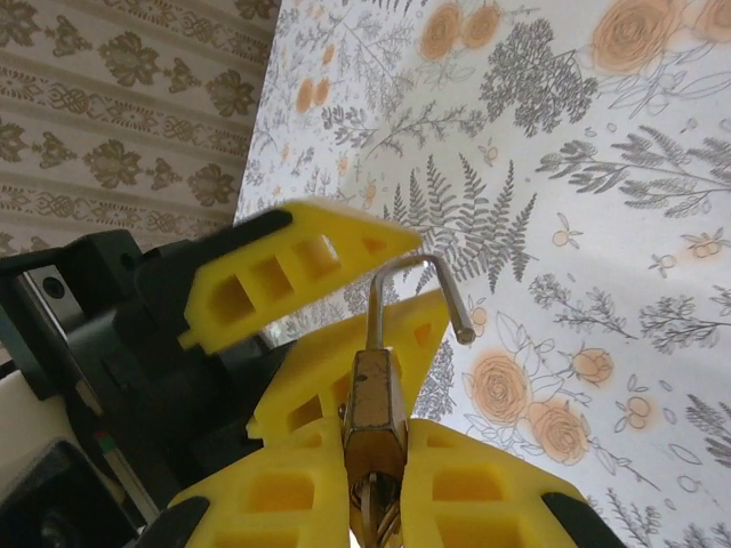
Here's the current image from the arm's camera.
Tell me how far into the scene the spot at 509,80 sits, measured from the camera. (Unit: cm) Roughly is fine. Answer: 27cm
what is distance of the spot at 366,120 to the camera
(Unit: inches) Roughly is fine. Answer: 15in
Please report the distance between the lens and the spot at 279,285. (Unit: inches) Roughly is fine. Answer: 4in
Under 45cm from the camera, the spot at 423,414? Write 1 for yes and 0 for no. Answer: 1
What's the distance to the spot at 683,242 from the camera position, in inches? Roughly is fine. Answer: 7in
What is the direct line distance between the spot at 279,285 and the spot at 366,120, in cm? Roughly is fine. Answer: 32cm
